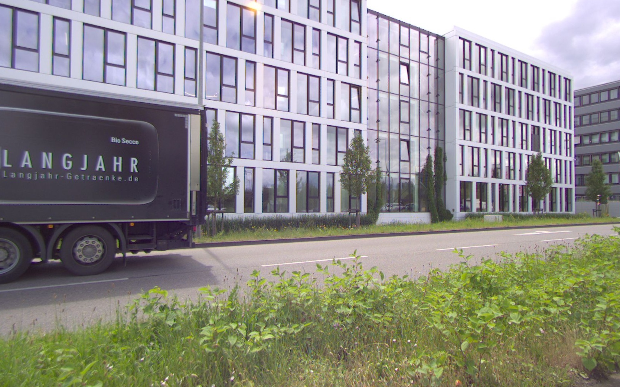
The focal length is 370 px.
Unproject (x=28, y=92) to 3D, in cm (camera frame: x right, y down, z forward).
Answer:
(-496, -170, 631)

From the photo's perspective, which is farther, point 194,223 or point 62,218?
point 194,223

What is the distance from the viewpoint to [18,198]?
620 centimetres

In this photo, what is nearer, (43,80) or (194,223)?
(43,80)

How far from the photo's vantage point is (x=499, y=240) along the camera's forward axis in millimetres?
13044

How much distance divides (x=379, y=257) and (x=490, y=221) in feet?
42.8

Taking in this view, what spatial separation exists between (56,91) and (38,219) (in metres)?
2.26

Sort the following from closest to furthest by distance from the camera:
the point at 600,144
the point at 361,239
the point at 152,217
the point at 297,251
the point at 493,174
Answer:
the point at 152,217 → the point at 297,251 → the point at 361,239 → the point at 493,174 → the point at 600,144

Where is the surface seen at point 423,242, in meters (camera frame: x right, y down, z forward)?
(3.69, 1.54, 11.95)

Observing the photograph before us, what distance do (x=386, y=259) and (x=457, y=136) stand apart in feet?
105

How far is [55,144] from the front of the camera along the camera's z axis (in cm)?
648

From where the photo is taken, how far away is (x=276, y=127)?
25.9m

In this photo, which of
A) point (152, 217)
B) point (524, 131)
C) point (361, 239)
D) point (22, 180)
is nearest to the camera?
point (22, 180)

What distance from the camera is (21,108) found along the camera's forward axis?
616 cm

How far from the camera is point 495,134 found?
4066cm

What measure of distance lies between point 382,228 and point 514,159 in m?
34.8

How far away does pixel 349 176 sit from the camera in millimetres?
24435

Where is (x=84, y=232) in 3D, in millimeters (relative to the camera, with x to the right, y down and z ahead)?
(-4497, 755, 7160)

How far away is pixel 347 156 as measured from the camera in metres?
23.6

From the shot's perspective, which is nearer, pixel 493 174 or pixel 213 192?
pixel 213 192

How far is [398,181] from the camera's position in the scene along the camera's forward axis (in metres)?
34.1

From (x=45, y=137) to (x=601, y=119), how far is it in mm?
77991

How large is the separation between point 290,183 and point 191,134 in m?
18.6
